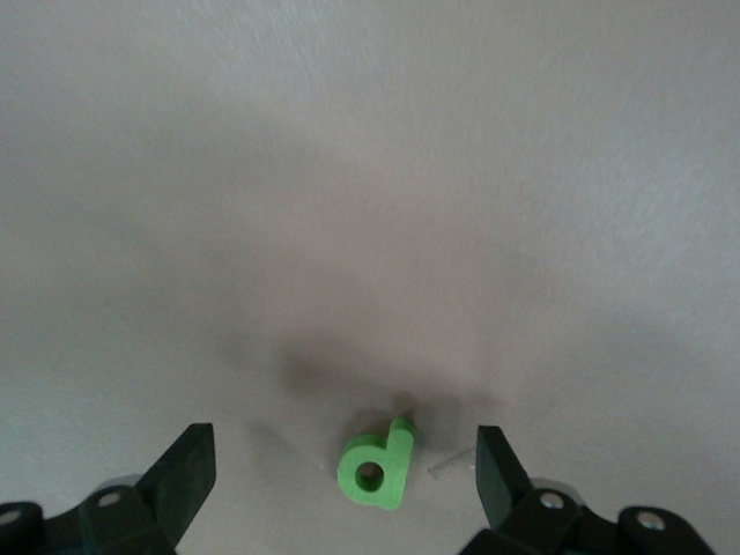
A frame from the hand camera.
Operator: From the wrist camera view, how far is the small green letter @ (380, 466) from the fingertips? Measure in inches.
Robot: 0.6 inches.
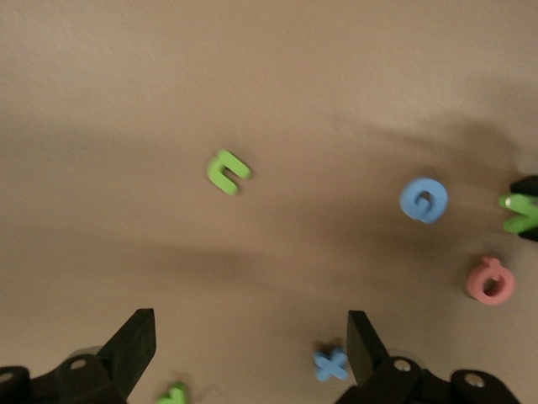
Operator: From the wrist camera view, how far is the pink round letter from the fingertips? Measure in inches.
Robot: 8.0 inches.
